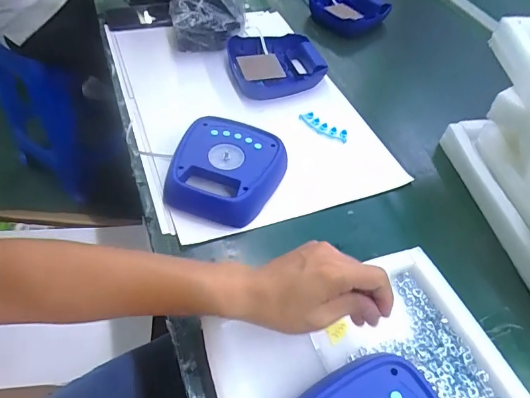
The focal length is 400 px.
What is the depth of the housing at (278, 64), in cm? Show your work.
Edge pixels: (229, 68), (327, 64)
Physical span ≈ 19.4 cm
Span in the image = √((327 - 229)² + (68 - 64)²) = 98 px
Distance = focal length · physical span / span in the image = 400 · 19.4 / 98 = 79.2 cm
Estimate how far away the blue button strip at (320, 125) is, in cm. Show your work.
Edge pixels: (299, 114), (347, 140)
Physical span ≈ 9.5 cm
Span in the image = √((347 - 299)² + (140 - 114)²) = 55 px
Distance = focal length · physical span / span in the image = 400 · 9.5 / 55 = 69.1 cm
